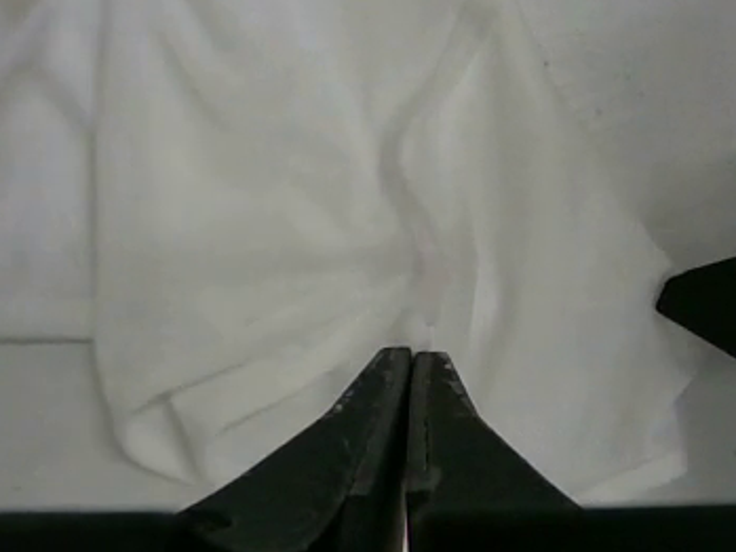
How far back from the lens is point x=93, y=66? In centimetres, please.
It's roughly 23.6 centimetres from the lens.

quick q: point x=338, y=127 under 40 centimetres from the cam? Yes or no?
Yes.

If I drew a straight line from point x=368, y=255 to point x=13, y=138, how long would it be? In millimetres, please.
About 102 millimetres, straight-line.

